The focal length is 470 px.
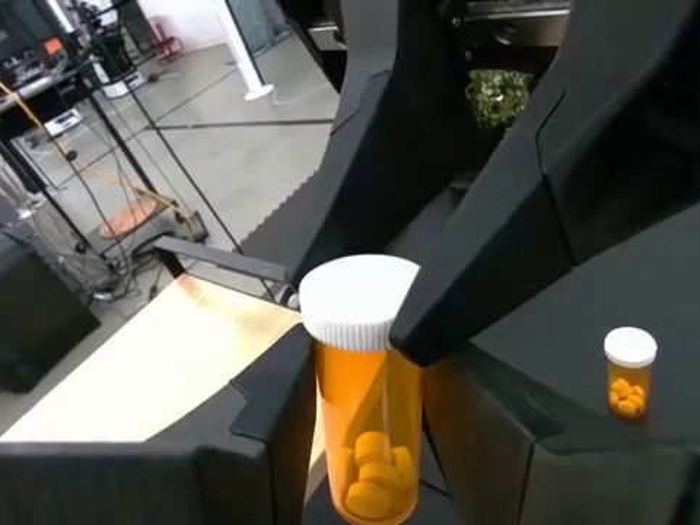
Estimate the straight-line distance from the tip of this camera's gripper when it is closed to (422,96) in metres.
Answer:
0.063

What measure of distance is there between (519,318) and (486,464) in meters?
0.353

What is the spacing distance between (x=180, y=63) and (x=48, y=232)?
3245 millimetres

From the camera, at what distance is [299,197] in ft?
8.155

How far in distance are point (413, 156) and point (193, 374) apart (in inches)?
7.80

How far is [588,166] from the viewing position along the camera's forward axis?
3.04 inches

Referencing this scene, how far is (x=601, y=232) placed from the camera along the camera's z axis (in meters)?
0.088

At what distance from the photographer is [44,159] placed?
12.041 feet

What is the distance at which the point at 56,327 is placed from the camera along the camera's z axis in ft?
6.752

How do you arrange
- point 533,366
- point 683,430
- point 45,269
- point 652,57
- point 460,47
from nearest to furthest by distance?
1. point 652,57
2. point 460,47
3. point 683,430
4. point 533,366
5. point 45,269

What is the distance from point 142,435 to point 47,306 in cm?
217.7

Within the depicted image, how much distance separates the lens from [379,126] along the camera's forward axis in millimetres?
108

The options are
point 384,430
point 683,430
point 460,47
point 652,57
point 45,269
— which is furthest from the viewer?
point 45,269

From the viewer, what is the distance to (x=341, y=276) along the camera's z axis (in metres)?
0.096

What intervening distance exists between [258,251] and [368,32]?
214.7 cm

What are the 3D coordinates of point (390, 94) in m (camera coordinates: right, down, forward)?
(0.009, -0.038, 0.109)

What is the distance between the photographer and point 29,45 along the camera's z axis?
199.4cm

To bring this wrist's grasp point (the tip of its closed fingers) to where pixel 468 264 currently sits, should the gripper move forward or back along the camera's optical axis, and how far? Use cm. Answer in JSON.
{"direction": "back", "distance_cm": 3.2}

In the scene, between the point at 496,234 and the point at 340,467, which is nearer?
the point at 496,234

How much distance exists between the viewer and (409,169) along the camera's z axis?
0.120m

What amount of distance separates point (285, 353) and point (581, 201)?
5.8cm

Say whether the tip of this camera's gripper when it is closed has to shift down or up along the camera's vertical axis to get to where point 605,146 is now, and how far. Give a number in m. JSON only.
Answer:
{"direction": "up", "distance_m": 0.039}

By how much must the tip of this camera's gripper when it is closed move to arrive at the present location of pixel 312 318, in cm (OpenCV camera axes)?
(-1.2, -1.0, -2.3)

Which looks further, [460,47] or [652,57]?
[460,47]

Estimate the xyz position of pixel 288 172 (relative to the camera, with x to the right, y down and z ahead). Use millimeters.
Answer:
(-370, -528, 2781)

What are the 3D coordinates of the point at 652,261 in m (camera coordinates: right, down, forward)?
(0.256, -0.001, 0.409)
